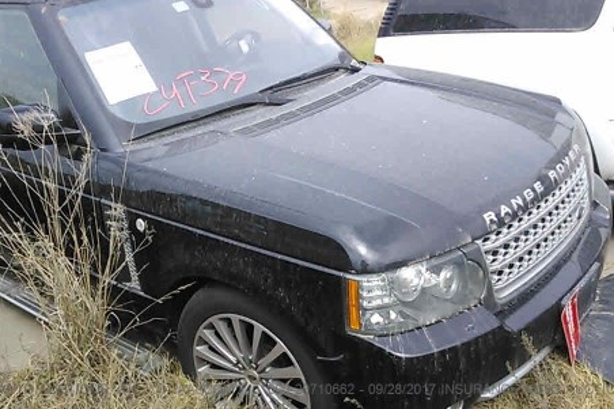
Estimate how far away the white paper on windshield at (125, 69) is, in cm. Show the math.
Opposite edges: (106, 46), (134, 98)
Physical span ≈ 26.3 cm
Apparent span = √((134 - 106)² + (98 - 46)²) = 59 px
Focal length ≈ 730 px
Depth = focal length · physical span / apparent span = 730 · 26.3 / 59 = 325.4 cm
